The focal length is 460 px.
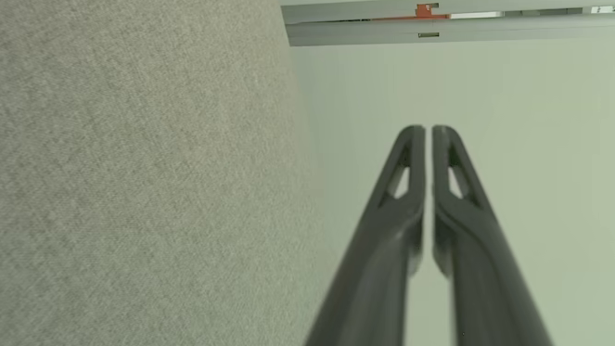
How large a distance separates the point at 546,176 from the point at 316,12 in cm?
54.5

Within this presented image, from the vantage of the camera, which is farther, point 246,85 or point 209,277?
point 246,85

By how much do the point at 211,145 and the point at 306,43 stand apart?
53.6 centimetres

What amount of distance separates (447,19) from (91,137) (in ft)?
2.03

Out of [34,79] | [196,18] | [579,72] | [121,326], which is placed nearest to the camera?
[34,79]

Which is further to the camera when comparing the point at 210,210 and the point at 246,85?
the point at 246,85

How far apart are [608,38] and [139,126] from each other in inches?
28.43

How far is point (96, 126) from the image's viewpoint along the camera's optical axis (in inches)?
8.31

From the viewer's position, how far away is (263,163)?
1.174ft

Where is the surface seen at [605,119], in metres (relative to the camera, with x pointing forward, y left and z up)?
(0.729, -0.538, 0.093)

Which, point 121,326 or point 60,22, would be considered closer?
point 60,22

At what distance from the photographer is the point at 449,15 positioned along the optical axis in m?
0.68

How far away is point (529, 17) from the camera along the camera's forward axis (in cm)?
65.4

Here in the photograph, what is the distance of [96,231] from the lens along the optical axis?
8.45 inches

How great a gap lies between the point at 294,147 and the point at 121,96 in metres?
0.21

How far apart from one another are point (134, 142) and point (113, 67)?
35 millimetres

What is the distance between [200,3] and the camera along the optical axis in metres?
0.28

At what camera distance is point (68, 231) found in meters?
0.20

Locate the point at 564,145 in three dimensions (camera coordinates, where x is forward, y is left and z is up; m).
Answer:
(0.781, -0.482, 0.048)

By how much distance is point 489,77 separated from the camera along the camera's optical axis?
2.405 feet

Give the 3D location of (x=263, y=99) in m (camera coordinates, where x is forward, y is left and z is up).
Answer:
(0.357, 0.032, 0.057)

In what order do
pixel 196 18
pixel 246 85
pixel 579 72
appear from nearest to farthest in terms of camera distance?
pixel 196 18 → pixel 246 85 → pixel 579 72

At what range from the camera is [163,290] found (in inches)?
10.03
